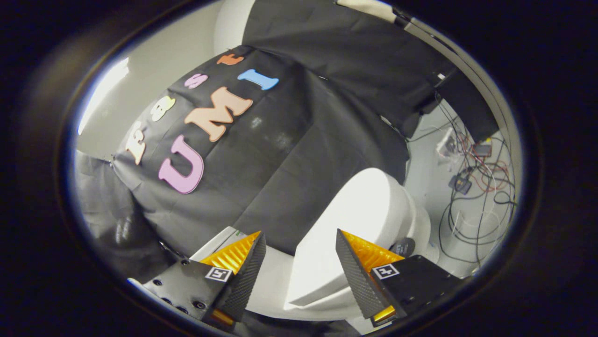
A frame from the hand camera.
estimated 3D distance, the white tank at <271, 276> to the pale floor at <430, 187>:
67.4 cm
depth diff the pale floor at <430, 187> - the white tank at <271, 276>:
15.8 cm
the spot at <195, 167> range from camera:
64.7 cm
